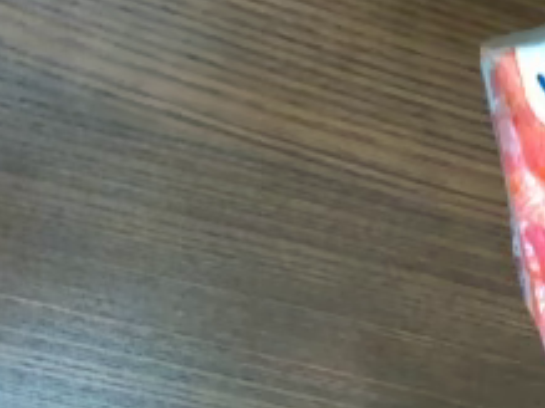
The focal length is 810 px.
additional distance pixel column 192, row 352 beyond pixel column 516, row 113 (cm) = 5.2
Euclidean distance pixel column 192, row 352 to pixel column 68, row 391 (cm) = 3.6
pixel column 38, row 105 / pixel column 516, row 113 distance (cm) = 12.0
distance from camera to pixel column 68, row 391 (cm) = 23.1
